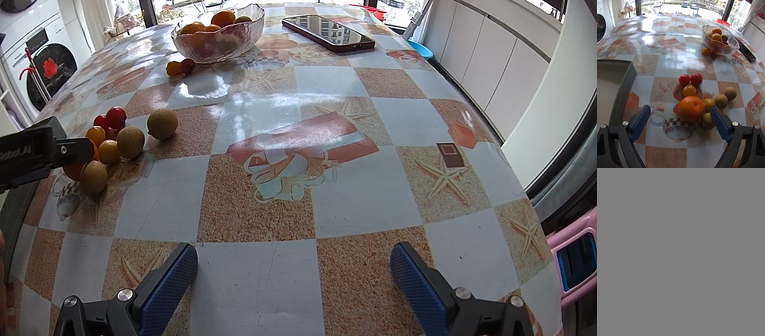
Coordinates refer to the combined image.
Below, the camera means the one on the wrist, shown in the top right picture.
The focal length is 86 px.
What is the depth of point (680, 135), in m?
0.116
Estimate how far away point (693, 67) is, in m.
0.187
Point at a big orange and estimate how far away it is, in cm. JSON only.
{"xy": [691, 109], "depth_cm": 10.7}
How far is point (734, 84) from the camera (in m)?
0.177
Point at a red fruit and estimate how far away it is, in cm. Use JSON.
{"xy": [684, 80], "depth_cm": 14.8}
